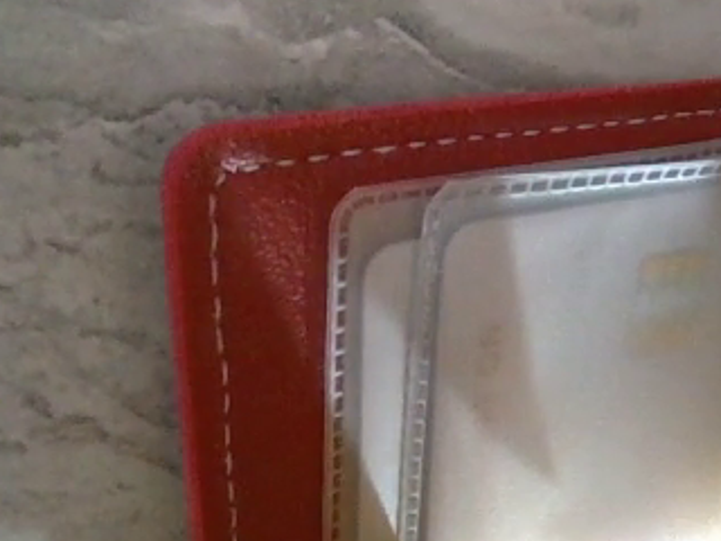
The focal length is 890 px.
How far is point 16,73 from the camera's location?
0.219 feet

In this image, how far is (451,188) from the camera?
0.079m

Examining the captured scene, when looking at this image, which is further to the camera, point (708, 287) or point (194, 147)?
point (708, 287)

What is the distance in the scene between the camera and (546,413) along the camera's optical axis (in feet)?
0.293

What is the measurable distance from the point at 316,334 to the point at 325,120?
0.73 inches

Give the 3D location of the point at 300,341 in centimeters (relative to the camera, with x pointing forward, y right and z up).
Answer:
(7.8, -0.5, -0.6)

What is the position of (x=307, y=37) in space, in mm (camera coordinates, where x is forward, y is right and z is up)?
(74, -4, 19)

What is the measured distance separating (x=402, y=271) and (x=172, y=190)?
21 mm

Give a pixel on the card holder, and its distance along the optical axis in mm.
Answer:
(257, 355), 76 mm

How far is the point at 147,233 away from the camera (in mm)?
75

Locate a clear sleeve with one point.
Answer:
[438,377]

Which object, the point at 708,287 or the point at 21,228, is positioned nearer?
the point at 21,228

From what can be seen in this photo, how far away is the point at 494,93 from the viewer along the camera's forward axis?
0.269ft

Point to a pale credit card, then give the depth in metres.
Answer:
[629, 377], 0.092 metres

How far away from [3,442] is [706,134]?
2.85 inches

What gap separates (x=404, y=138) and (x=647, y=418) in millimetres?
42

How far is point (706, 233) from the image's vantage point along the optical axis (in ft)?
0.296

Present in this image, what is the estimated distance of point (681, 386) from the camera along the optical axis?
94 millimetres

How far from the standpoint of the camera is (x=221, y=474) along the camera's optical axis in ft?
0.259
